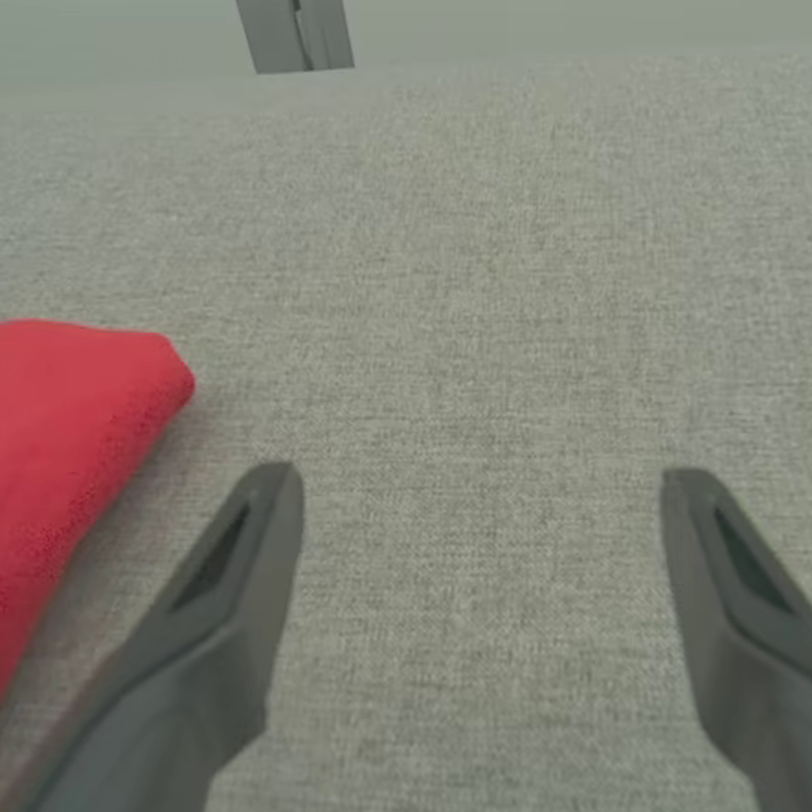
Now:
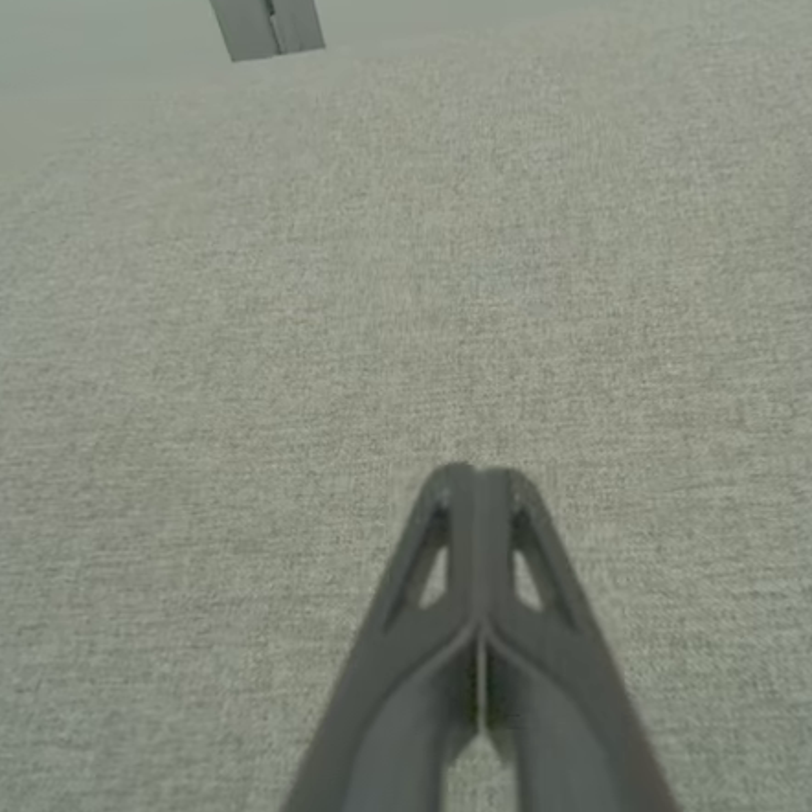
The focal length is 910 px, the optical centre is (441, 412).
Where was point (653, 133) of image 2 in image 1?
[717, 216]
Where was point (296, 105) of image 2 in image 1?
[315, 139]
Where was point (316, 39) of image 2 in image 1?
[344, 47]
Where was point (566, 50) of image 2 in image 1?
[619, 103]
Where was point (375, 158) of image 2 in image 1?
[399, 216]
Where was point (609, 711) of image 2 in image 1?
on the gripper
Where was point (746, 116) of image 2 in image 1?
out of view
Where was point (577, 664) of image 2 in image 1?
on the gripper
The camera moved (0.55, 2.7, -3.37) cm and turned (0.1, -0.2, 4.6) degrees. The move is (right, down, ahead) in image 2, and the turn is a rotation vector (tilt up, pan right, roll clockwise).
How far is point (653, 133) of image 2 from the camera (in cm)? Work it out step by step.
Match in image 1: (717, 216)
Lens distortion: small
With the camera's turn undone = (717, 216) rotated by (-0.1, 0.2, -4.6) degrees = (704, 196)
Shift in y = 196 − 133 = 63 px
Pixels from centre = 196 − 412 = -216 px
Depth = (focal length × move down − pixels from centre × move ahead) ÷ shift = (910 × 2.7 − (-216) × (-3.37)) ÷ 63 = (2457 − 727.92) ÷ 63 = 1729.08 ÷ 63 = 27.4 cm
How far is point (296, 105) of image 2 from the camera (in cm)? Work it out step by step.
Match in image 1: (315, 139)
Lens distortion: small
With the camera's turn undone = (315, 139) rotated by (-0.1, 0.2, -4.6) degrees = (297, 152)
Shift in y = 152 − 105 = 47 px
Pixels from centre = 152 − 412 = -260 px
Depth = (focal length × move down − pixels from centre × move ahead) ÷ shift = (910 × 2.7 − (-260) × (-3.37)) ÷ 47 = (2457 − 876.2) ÷ 47 = 1580.8 ÷ 47 = 33.6 cm
